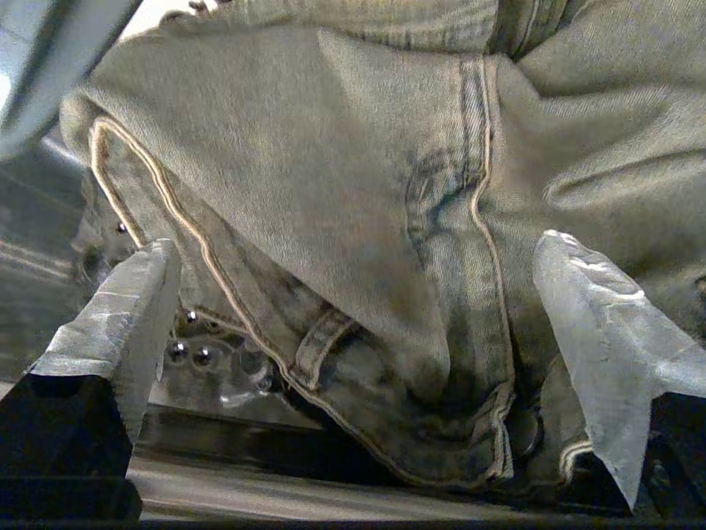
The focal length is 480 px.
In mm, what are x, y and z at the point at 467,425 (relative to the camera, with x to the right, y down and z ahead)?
(46, 66, 199)

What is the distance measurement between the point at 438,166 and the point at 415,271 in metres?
0.052

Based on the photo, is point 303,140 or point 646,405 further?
point 303,140

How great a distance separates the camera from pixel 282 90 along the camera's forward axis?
0.209 meters

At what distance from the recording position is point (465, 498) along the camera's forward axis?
0.174 metres

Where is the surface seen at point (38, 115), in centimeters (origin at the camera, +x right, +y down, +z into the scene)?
(-16.1, -7.6, 23.1)

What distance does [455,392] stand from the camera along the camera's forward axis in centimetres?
21.5

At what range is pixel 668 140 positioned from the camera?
0.577 ft

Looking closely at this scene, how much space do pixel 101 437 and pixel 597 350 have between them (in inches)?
3.48

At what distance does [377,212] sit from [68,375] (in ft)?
0.559

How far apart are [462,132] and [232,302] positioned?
0.422ft

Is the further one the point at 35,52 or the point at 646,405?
the point at 35,52

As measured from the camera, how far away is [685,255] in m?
0.187

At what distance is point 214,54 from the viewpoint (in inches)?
7.76

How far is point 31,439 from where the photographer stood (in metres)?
0.062

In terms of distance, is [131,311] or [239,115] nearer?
[131,311]

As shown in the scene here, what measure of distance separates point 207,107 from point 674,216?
7.25 inches

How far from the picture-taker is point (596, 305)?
0.092 m

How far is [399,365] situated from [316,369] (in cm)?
4.2

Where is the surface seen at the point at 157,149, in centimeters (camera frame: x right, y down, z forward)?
(-7.3, -4.3, 17.3)

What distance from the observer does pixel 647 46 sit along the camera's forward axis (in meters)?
0.200
